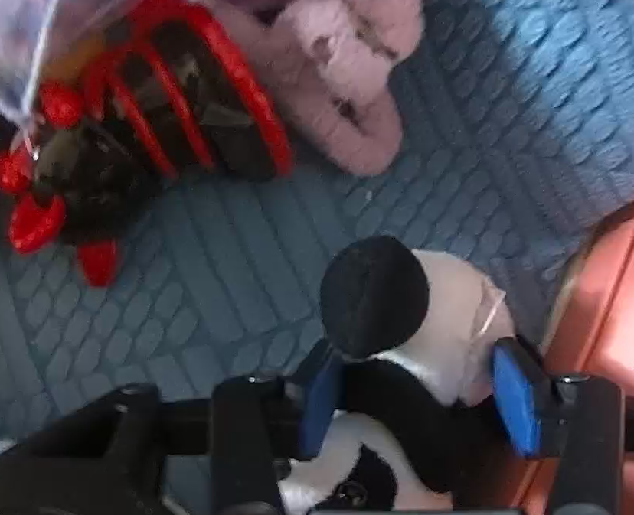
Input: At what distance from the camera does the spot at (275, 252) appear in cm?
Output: 19.8 centimetres.
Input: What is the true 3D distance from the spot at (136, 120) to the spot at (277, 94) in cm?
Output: 4.2 centimetres.
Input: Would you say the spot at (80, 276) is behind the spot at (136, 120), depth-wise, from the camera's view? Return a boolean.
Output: True
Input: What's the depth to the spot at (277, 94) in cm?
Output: 16.2 centimetres.
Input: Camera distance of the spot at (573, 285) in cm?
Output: 19.8 centimetres.
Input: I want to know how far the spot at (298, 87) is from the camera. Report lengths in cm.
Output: 16.1 centimetres.
